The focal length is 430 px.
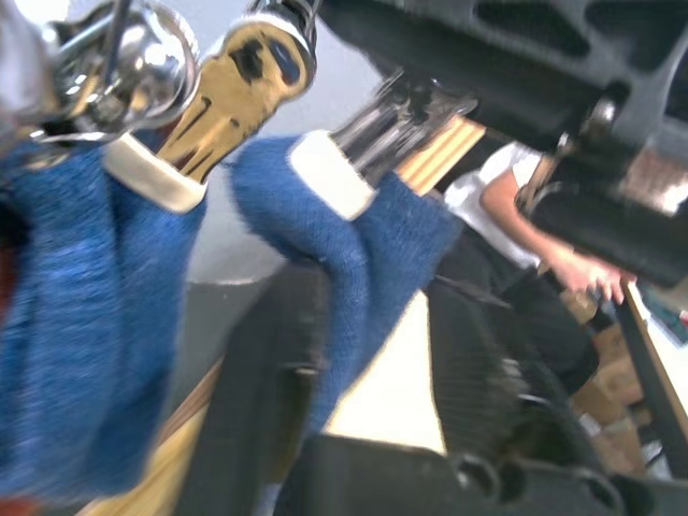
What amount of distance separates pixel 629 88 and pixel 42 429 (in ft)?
0.467

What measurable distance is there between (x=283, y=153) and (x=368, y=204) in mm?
23

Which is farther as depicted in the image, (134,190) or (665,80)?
(134,190)

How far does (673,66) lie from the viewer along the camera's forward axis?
61 millimetres

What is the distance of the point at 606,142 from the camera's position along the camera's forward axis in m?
0.064

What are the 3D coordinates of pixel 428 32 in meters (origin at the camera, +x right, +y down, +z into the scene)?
(0.014, -0.038, 0.069)

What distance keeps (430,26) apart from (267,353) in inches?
2.36

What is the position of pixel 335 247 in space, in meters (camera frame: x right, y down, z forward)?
(-0.001, -0.003, 0.095)

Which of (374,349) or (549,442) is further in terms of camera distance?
(374,349)

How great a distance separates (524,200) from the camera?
0.090 m

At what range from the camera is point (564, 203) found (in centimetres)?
7.5

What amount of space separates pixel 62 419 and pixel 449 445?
0.314 feet

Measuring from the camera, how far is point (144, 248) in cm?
10.3

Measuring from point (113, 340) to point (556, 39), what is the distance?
110 mm

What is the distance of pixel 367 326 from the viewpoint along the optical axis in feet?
0.320

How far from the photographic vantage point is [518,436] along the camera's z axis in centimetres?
6.5

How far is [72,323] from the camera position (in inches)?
3.80

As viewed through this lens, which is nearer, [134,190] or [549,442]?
[549,442]

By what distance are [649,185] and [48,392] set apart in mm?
132

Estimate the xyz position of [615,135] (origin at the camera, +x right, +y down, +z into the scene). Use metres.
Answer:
(0.041, -0.019, 0.063)

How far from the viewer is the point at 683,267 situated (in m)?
0.076
